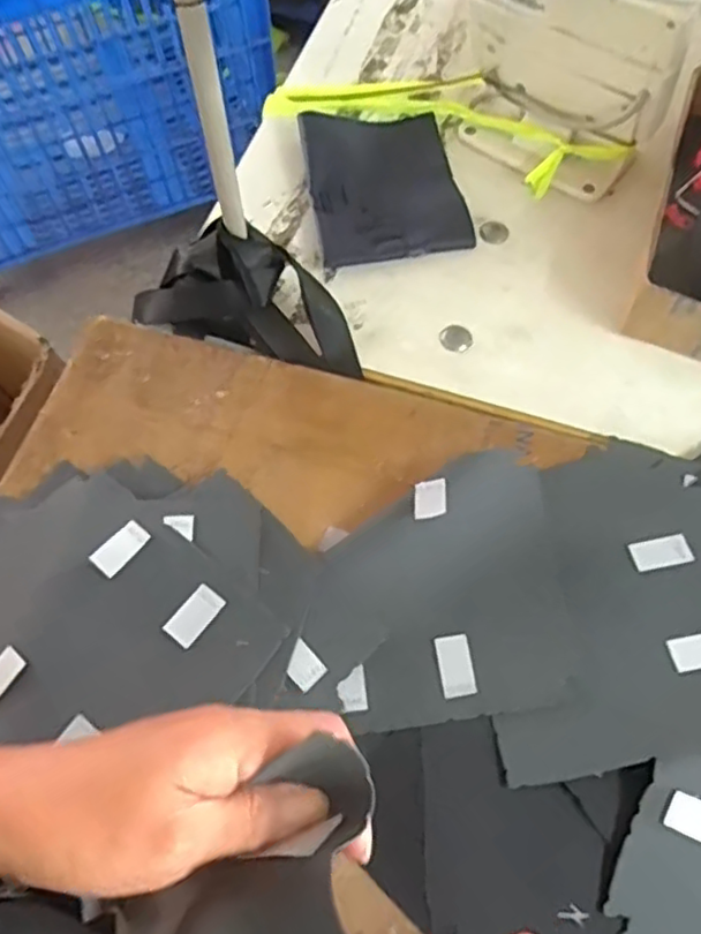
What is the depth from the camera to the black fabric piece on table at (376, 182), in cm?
64.4
